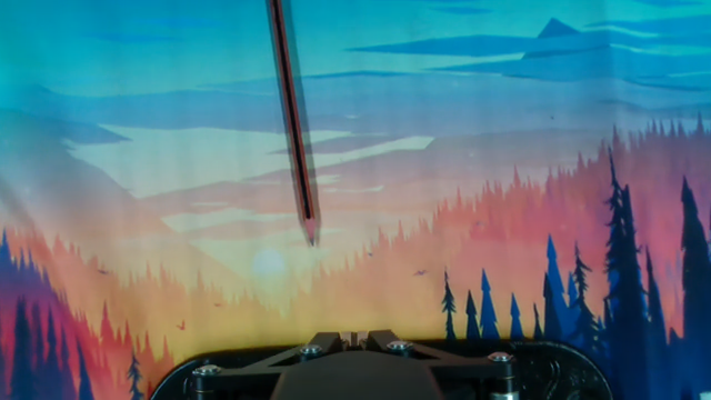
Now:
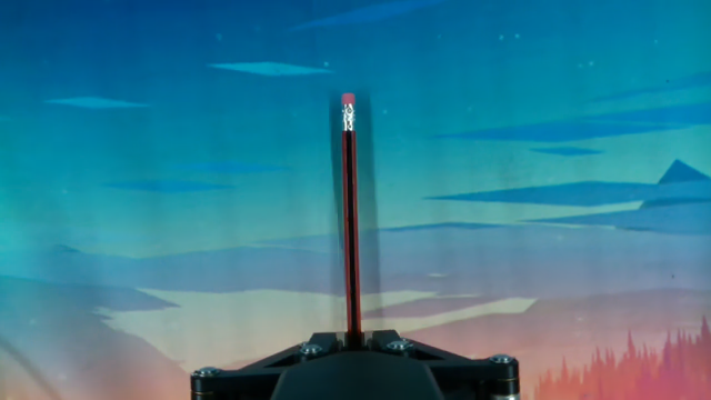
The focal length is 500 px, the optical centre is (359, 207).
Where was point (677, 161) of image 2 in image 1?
[553, 19]
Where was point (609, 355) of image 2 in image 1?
[497, 185]
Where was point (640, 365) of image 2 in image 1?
[525, 195]
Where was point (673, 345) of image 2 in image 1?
[554, 178]
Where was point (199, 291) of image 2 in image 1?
[150, 127]
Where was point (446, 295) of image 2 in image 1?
[360, 133]
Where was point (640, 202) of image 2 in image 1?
[522, 53]
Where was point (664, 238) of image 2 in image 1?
[544, 85]
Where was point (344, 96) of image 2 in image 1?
out of view
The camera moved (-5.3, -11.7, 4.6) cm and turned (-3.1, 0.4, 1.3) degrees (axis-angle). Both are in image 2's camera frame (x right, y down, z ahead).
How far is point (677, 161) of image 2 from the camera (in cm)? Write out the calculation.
Match in image 1: (553, 19)
Lens distortion: small
With the camera's turn undone = (553, 19) rotated by (3.1, -0.4, -1.3) degrees = (549, -16)
Shift in y = -16 − 161 = -177 px
Pixels from centre = -16 − 207 = -223 px
Depth = (focal length × move down − pixels from centre × move ahead) ÷ shift = (500 × (-11.7) − (-223) × 4.6) ÷ (-177) = (-5850 − (-1025.8)) ÷ (-177) = -4824.2 ÷ (-177) = 27.3 cm
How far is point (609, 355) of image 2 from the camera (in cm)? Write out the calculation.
Match in image 1: (497, 185)
Lens distortion: small
With the camera's turn undone = (497, 185) rotated by (3.1, -0.4, -1.3) degrees = (493, 155)
Shift in y = 155 − 355 = -200 px
Pixels from centre = 155 − 207 = -52 px
Depth = (focal length × move down − pixels from centre × move ahead) ÷ shift = (500 × (-11.7) − (-52) × 4.6) ÷ (-200) = (-5850 − (-239.2)) ÷ (-200) = -5610.8 ÷ (-200) = 28.1 cm
